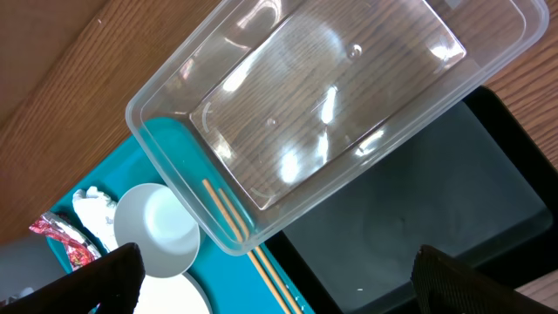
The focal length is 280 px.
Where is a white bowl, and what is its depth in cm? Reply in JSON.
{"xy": [155, 223], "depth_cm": 37.9}
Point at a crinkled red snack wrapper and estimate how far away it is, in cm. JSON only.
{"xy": [49, 226], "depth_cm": 39.3}
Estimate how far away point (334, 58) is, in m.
0.316
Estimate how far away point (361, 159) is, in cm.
23.8
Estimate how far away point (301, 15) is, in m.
0.319
